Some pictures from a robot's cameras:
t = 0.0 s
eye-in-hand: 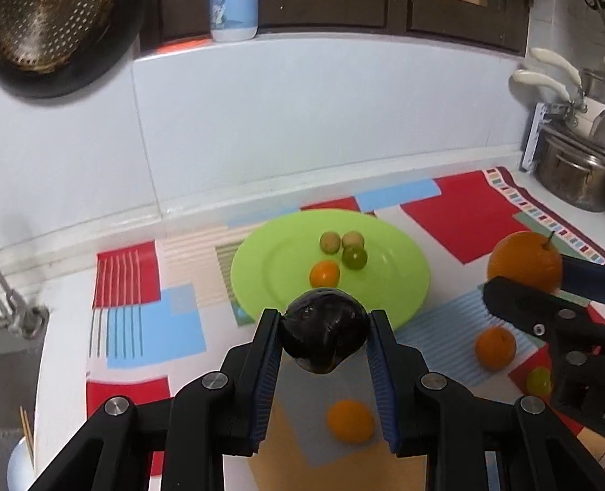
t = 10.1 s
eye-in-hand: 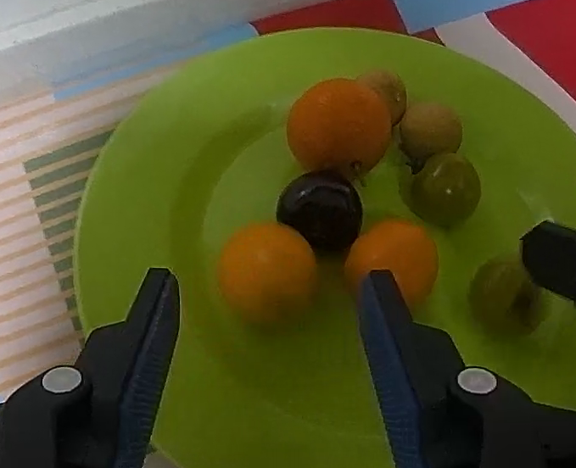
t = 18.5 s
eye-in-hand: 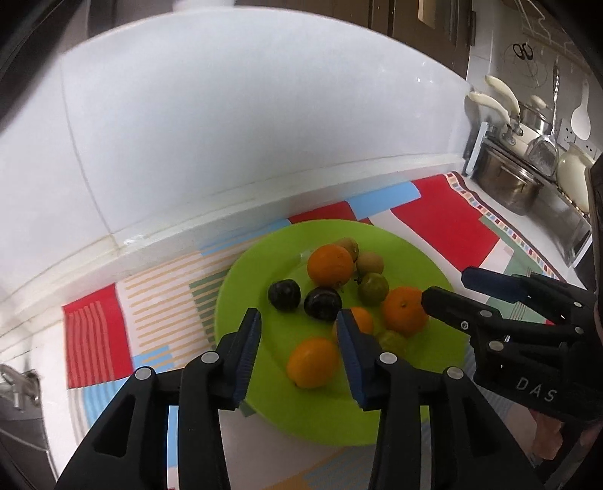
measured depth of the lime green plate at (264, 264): 216 millimetres.
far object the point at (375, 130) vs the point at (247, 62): The point at (375, 130).
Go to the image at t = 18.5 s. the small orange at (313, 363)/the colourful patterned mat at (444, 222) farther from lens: The colourful patterned mat.
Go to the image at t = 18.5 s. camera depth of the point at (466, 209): 347 millimetres.
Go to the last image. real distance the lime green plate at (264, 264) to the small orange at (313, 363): 108 millimetres.
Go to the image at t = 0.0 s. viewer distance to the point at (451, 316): 326 millimetres.
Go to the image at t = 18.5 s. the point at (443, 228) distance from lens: 298 millimetres.
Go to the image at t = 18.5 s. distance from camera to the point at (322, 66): 176 millimetres.
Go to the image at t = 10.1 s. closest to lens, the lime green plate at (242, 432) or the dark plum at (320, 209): The lime green plate.
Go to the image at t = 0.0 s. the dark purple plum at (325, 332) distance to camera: 105 millimetres.
